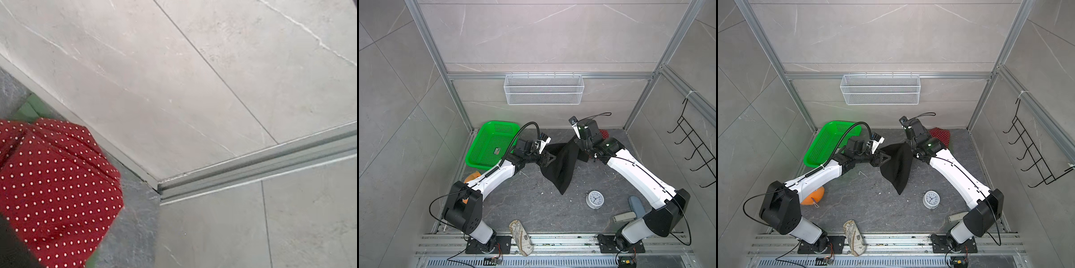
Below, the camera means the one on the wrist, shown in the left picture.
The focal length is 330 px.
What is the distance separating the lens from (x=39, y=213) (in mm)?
373

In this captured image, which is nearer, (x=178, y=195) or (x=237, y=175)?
(x=237, y=175)

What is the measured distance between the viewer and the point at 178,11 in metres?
0.44

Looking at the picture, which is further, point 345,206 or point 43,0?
point 345,206

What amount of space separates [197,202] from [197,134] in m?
0.15

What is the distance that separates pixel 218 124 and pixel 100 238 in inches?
10.66

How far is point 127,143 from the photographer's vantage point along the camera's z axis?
2.082ft

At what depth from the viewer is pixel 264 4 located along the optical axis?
1.420 ft

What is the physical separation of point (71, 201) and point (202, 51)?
0.852 ft

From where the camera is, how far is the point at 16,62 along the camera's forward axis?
0.49 metres

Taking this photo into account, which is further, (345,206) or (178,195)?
(178,195)

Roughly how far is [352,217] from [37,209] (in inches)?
17.04

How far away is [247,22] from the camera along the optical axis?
45.0cm

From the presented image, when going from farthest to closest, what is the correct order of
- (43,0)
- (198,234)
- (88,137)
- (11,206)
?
(198,234) → (88,137) → (43,0) → (11,206)

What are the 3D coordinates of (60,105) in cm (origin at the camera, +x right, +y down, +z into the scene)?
(-20.2, -4.6, 53.2)

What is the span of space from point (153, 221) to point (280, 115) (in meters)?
0.28

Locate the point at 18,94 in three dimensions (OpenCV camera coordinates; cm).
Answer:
(-24.2, -5.8, 45.9)

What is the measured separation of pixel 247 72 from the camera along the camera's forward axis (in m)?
0.51

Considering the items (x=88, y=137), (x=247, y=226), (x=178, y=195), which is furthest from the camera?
(x=178, y=195)

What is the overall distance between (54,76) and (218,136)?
29.8 centimetres

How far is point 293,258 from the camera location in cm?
55.7

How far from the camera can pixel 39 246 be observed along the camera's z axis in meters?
0.35

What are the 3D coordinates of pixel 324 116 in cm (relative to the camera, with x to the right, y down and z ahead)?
(19.9, -2.3, 57.3)
